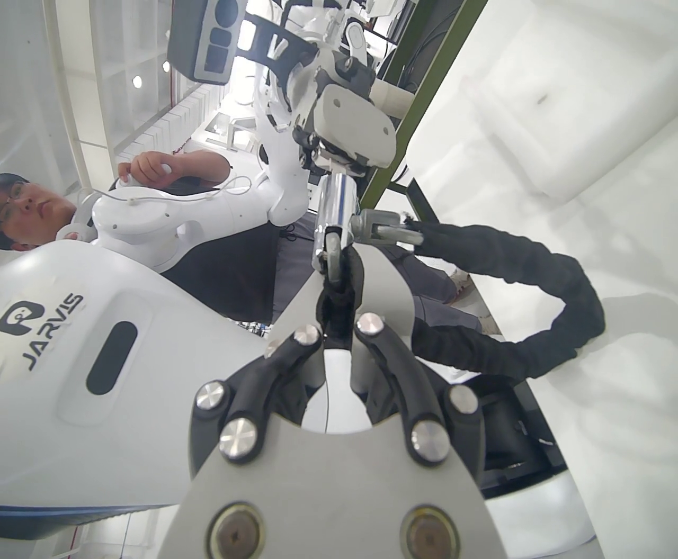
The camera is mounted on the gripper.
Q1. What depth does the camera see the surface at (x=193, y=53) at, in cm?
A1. 15.4 cm

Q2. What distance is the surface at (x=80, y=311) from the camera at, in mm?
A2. 214 mm

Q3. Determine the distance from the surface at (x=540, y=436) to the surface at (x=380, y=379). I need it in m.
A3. 0.933 m

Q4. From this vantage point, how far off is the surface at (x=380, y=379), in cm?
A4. 7.5 cm

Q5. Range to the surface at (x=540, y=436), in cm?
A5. 67.5 cm

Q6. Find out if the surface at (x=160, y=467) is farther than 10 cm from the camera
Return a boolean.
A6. True

